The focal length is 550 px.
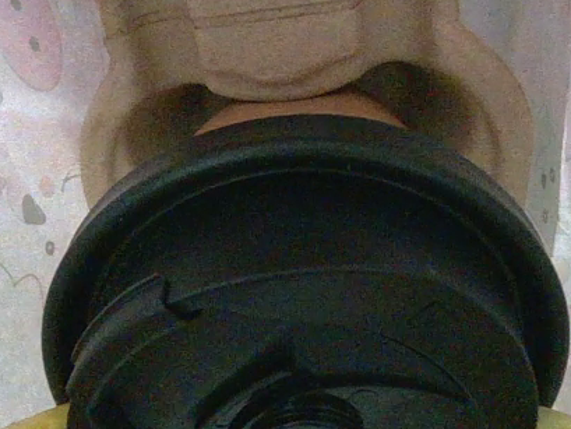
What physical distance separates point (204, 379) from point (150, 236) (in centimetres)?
2.1

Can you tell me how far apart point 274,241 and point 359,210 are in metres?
0.01

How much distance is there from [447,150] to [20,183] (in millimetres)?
88

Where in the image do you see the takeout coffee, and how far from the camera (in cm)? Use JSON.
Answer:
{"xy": [306, 354], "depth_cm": 6.6}

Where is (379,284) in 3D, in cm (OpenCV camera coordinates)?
(1.1, 0.8, 6.3)

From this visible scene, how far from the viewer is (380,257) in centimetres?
6.4

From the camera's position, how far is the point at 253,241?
0.07m

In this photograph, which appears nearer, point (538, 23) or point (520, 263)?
point (520, 263)

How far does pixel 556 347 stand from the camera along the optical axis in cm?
8.1

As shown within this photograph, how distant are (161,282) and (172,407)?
17 millimetres

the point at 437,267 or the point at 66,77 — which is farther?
the point at 66,77

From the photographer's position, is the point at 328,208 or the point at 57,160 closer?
the point at 328,208

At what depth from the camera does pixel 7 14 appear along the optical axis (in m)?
0.12

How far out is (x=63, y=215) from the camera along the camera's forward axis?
0.428 ft

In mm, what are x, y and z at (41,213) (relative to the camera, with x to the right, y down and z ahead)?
(-54, 0, 123)

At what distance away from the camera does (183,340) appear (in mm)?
66

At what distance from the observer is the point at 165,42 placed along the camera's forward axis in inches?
4.57

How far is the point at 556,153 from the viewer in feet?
0.39
